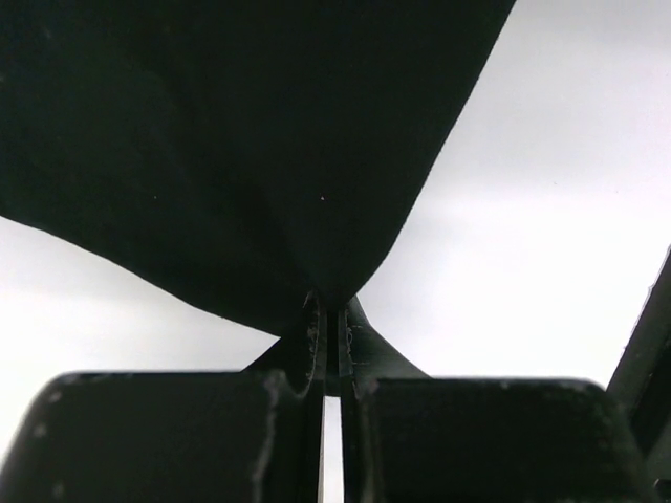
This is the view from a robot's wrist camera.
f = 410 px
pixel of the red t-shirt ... red t-shirt not visible
can see the black cloth ... yes
